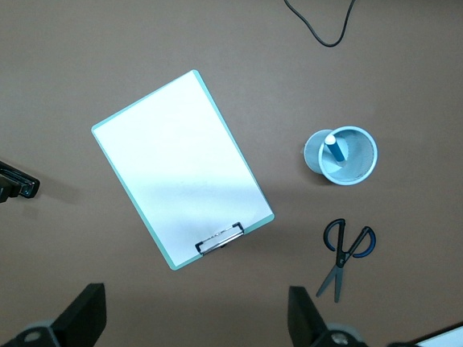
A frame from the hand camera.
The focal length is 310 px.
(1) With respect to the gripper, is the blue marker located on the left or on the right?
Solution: Right
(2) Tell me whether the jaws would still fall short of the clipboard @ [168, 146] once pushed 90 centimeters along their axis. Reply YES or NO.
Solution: NO
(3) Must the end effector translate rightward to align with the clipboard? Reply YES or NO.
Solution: NO
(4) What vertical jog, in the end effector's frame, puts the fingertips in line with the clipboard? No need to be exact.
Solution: Up by 7 centimeters
